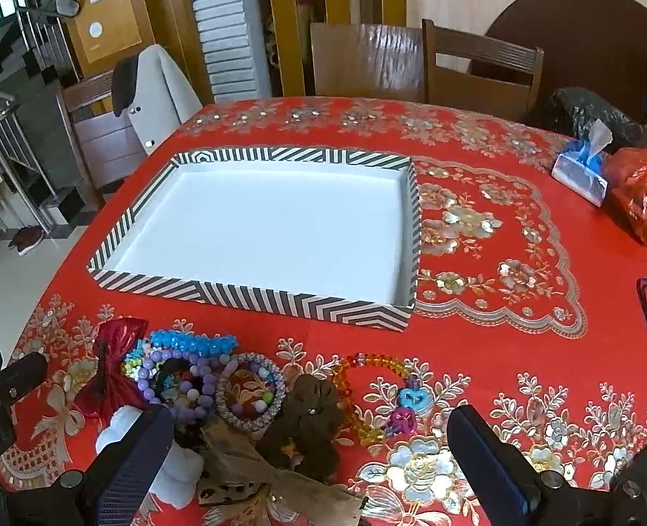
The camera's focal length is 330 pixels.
Along the camera's viewing axis, the spot at pixel column 26, row 301 is 1292 millimeters out.
Along the camera's viewing axis, the spot at pixel column 184, row 208 is 390 millimeters out.
Along the camera's viewing axis, the spot at pixel column 324, row 433 is 197 millimeters out.
